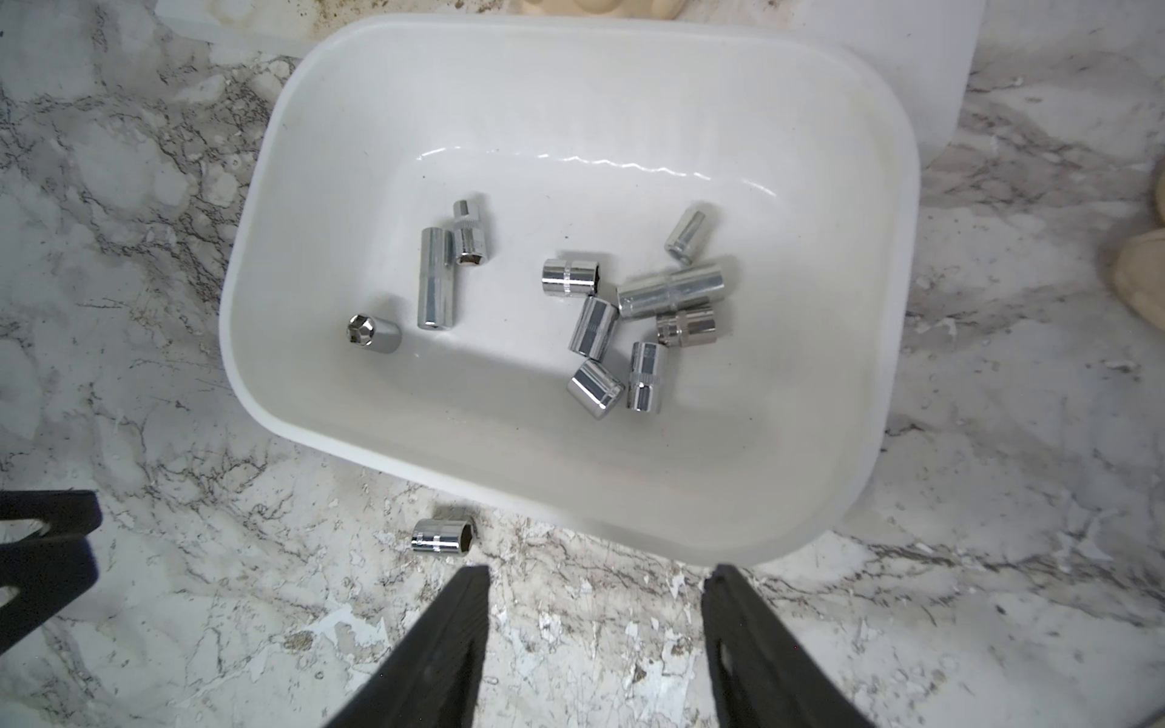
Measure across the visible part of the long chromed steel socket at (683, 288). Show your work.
Actual size ≈ 4.8 cm
Edges: (618, 304), (723, 280)
Size in the image = sqrt((723 - 618)^2 + (304 - 280)^2) = 108 px
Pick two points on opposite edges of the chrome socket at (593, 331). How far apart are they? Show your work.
Actual size ≈ 2.6 cm
Edges: (584, 357), (604, 301)
Size in the image = sqrt((604 - 584)^2 + (357 - 301)^2) = 59 px
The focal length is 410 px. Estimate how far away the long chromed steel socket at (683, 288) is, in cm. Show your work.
Distance from the camera = focal length * actual size / size in the image = 410 * 4.8 / 108 = 18.2 cm
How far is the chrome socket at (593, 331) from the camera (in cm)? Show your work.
Distance from the camera = focal length * actual size / size in the image = 410 * 2.6 / 59 = 18.1 cm
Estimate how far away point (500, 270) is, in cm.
21.4
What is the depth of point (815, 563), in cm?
17.5
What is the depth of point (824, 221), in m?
0.178
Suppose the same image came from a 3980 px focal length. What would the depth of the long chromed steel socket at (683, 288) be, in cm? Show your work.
Distance from the camera = focal length * actual size / size in the image = 3980 * 4.8 / 108 = 176.9 cm
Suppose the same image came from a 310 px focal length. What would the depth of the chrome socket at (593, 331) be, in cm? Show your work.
Distance from the camera = focal length * actual size / size in the image = 310 * 2.6 / 59 = 13.7 cm
